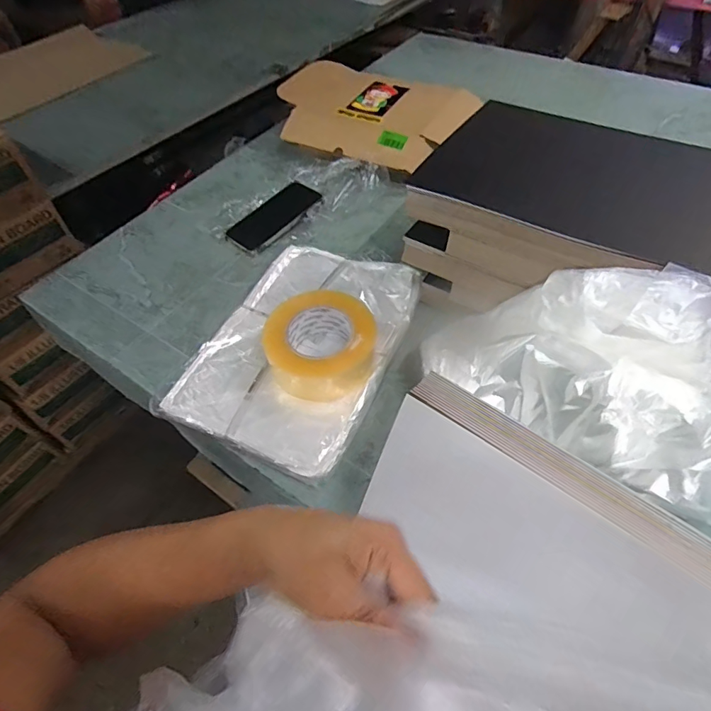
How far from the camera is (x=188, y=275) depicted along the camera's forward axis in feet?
2.405

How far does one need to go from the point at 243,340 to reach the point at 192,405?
0.111m

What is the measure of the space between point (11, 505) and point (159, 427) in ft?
1.545

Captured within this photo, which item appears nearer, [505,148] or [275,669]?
[275,669]

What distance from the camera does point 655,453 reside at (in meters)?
0.390

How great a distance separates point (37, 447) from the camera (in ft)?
4.426

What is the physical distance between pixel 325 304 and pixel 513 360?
234 millimetres

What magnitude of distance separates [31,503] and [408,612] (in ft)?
5.595

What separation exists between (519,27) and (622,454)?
2.397 meters

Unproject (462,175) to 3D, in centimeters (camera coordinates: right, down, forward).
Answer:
(16.7, -28.1, 71.2)

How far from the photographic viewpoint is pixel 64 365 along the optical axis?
1.323 m

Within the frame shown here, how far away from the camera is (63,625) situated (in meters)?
0.299

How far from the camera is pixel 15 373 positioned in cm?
123.6

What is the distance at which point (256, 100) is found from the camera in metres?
1.669

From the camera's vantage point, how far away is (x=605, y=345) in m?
0.440

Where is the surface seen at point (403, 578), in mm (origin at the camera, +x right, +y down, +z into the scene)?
(24, 110, 224)

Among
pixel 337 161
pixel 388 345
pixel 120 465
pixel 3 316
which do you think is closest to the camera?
pixel 388 345

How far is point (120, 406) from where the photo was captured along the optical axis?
1.540m

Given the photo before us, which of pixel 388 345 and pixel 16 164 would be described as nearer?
pixel 388 345

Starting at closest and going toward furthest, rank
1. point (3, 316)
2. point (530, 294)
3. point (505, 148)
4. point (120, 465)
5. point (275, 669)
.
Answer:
point (275, 669)
point (530, 294)
point (505, 148)
point (3, 316)
point (120, 465)

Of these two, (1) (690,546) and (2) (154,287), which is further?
(2) (154,287)

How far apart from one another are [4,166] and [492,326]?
112.1 centimetres

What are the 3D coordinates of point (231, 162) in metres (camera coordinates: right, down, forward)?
(-0.255, -0.398, 0.937)
